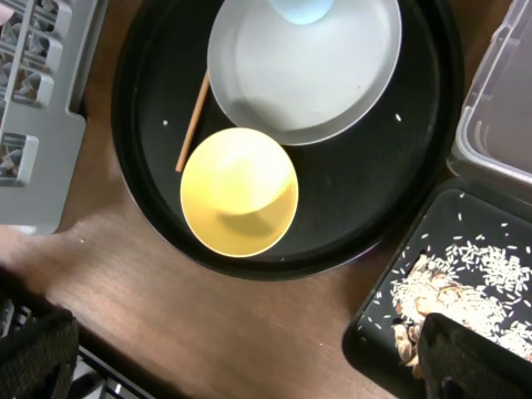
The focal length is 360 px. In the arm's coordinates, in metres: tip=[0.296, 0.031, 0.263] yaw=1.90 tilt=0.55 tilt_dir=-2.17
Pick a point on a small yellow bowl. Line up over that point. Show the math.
Small yellow bowl: at (241, 182)
Going straight down, the gripper lands at: (342, 235)
Offset right in the picture: about -0.103 m
Offset up in the picture: about 0.052 m
Picture right, in the arm's axes = (cos(yaw), sin(yaw)) = (cos(1.90), sin(1.90)) = (-0.323, 0.946)
Picture up, in the arm's axes = (-sin(yaw), cos(yaw)) = (-0.946, -0.323)
Move = offset right * picture right + offset up * picture up = -0.103 * (-0.323, 0.946) + 0.052 * (-0.946, -0.323) = (-0.016, -0.114) m
Target = tip + move = (0.296, 0.031) + (-0.016, -0.114) = (0.280, -0.083) m
Length of the move = sqrt((-0.016)^2 + (-0.114)^2) = 0.115 m
Lined up before the move (within 0.02 m)? 0.115 >= 0.02, so no
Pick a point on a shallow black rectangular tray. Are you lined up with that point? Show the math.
Shallow black rectangular tray: at (489, 210)
Going straight down, the gripper lands at: (342, 235)
Offset right in the picture: about 0.122 m
Offset up in the picture: about 0.026 m
Picture right, in the arm's axes = (cos(yaw), sin(yaw)) = (cos(1.90), sin(1.90)) = (-0.323, 0.946)
Picture up, in the arm's axes = (-sin(yaw), cos(yaw)) = (-0.946, -0.323)
Move = offset right * picture right + offset up * picture up = 0.122 * (-0.323, 0.946) + 0.026 * (-0.946, -0.323) = (-0.064, 0.107) m
Target = tip + move = (0.296, 0.031) + (-0.064, 0.107) = (0.232, 0.138) m
Length of the move = sqrt((-0.064)^2 + 0.107^2) = 0.125 m
Lined up (within 0.02 m)? 0.125 >= 0.02, so no
